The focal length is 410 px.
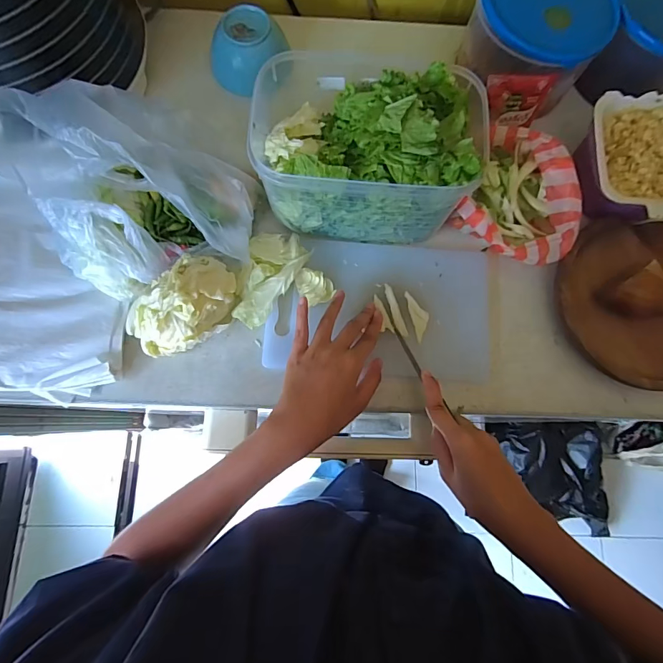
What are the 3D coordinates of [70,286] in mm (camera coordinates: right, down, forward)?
(-287, -50, 452)

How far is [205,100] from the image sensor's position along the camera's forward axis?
0.50 m

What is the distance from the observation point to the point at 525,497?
0.35 meters

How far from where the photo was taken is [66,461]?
1374 millimetres

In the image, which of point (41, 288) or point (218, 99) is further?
point (218, 99)

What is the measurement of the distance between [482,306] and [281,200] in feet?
0.80

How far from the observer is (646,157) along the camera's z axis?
17.26 inches

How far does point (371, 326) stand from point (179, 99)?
0.36 meters

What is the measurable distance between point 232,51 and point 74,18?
165mm

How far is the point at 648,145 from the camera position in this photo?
440 mm

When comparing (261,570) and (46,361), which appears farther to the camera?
(46,361)

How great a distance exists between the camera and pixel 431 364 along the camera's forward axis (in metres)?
0.44

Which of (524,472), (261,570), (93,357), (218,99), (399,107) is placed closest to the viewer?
(261,570)

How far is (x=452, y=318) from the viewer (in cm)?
44.8

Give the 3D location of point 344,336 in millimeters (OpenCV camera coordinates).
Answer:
(12, 5, 400)

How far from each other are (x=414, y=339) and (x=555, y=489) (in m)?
1.18

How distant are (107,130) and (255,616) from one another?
0.38 metres

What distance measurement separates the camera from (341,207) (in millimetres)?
393

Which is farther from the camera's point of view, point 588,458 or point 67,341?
point 588,458

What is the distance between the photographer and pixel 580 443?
131.2 centimetres

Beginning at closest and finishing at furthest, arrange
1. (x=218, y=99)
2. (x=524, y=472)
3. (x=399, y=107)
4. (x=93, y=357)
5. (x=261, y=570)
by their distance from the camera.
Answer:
1. (x=261, y=570)
2. (x=399, y=107)
3. (x=93, y=357)
4. (x=218, y=99)
5. (x=524, y=472)

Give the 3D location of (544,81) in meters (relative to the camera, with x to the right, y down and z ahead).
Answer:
(0.235, -0.276, 0.445)

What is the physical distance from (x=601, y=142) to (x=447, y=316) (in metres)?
0.25
